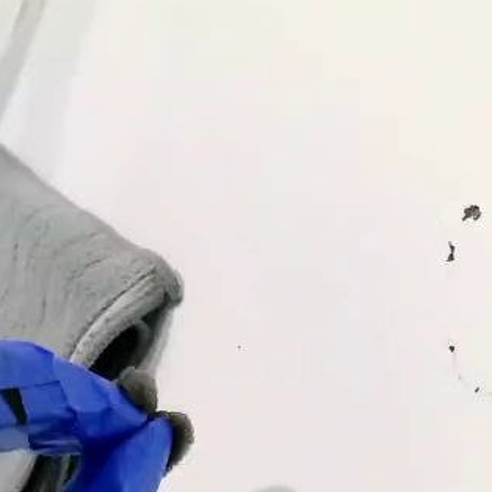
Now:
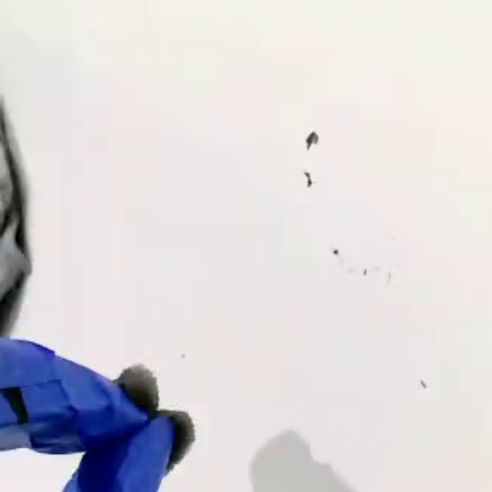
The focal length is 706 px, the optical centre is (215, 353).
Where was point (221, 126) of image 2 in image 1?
[372, 135]
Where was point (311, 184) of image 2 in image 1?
[452, 260]
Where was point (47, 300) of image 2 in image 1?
[110, 202]
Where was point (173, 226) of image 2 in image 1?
[278, 210]
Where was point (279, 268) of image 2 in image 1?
[382, 327]
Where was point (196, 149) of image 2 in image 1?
[334, 143]
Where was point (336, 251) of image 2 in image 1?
[452, 348]
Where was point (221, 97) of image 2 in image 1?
[384, 103]
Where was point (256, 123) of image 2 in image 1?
[414, 156]
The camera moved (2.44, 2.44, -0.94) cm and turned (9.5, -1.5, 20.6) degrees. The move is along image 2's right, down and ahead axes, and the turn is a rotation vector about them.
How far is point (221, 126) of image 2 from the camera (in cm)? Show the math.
In image 1: (372, 135)
Lens distortion: small
Without the rotation = (372, 135) rotated by (-9.5, 1.5, -20.6) degrees = (321, 213)
Parallax in x = 321 - 221 = 100 px
Pixels from centre = 321 - 215 = 106 px
Depth = (focal length · move right - pixels from centre · move ahead) / parallax = (706 · 2.44 - 106 · (-0.94)) / 100 = (1722.64 - (-99.64)) / 100 = 1822.28 / 100 = 18.2 cm
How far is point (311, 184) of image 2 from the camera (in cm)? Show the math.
In image 1: (452, 260)
Lens distortion: small
Without the rotation = (452, 260) rotated by (-9.5, 1.5, -20.6) degrees = (441, 295)
Parallax in x = 441 - 311 = 130 px
Pixels from centre = 441 - 215 = 226 px
Depth = (focal length · move right - pixels from centre · move ahead) / parallax = (706 · 2.44 - 226 · (-0.94)) / 130 = (1722.64 - (-212.44)) / 130 = 1935.08 / 130 = 14.9 cm
